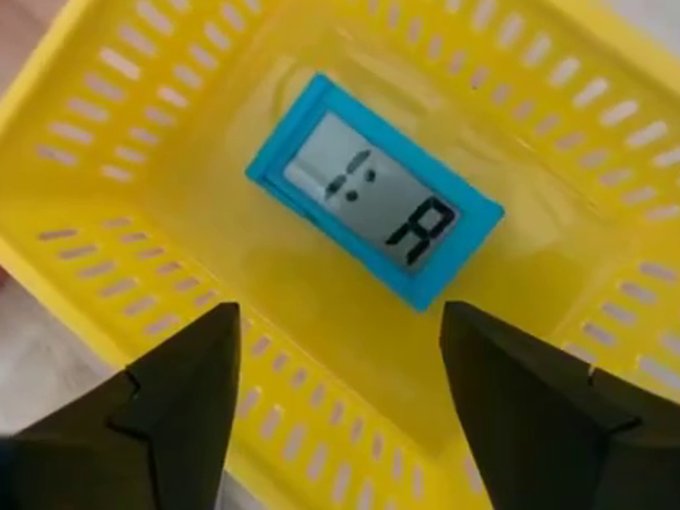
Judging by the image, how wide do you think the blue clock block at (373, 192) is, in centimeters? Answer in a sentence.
A grasp on the blue clock block at (373, 192) requires a jaw opening of about 3.4 cm.
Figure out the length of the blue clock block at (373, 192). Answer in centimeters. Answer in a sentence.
The true length of the blue clock block at (373, 192), not its pixel size, is 6.3 cm.
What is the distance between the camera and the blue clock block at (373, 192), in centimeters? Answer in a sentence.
The z-distance from the camera to the blue clock block at (373, 192) is 14.4 cm.
